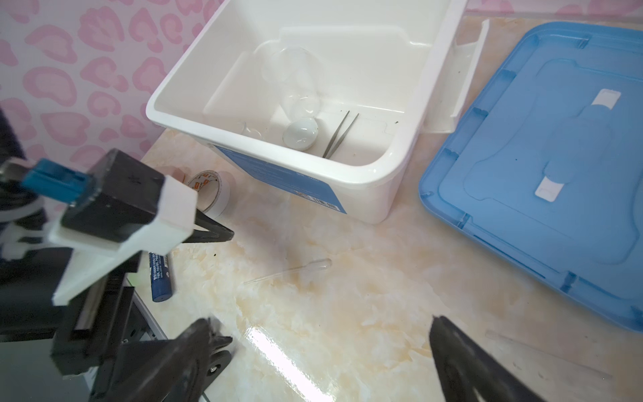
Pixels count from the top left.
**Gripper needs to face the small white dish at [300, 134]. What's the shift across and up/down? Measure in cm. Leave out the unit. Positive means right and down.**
[-3.0, -0.8]

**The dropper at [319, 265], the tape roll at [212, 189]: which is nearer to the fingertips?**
dropper

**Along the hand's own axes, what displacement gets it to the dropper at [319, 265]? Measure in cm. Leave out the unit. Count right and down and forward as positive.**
[0.3, 12.9, 18.3]

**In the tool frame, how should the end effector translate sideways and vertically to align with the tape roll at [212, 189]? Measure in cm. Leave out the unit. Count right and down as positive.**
[-20.3, 8.9]

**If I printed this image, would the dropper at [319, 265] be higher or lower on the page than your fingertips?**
higher

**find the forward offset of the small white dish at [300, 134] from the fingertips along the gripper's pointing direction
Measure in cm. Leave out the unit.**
34.4

